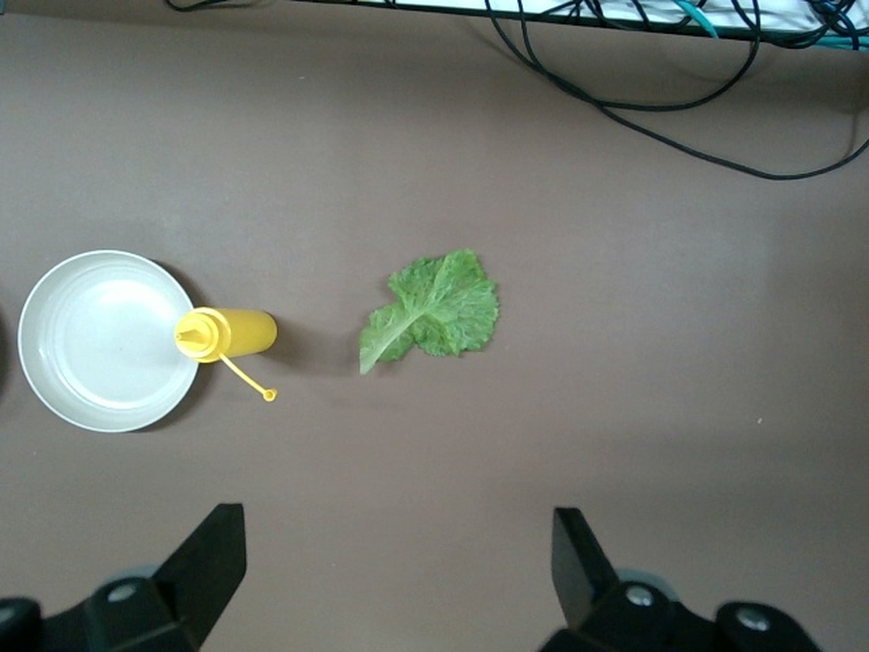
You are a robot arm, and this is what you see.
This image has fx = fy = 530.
Question: in the image, relative to the yellow squeeze bottle at (209, 333), is the lettuce leaf at (444, 311) left or right?
Answer: right

Question: Suppose the gripper extends 61 cm forward. Do the fingertips end up beyond the point level with the yellow squeeze bottle at (209, 333)?
Answer: yes

Question: In the image, which vertical direction moves the gripper toward the yellow squeeze bottle at (209, 333)?
Answer: up

Question: Would 94 cm of travel straight ahead put the fingertips further forward than the lettuce leaf at (444, 311)?
Answer: yes

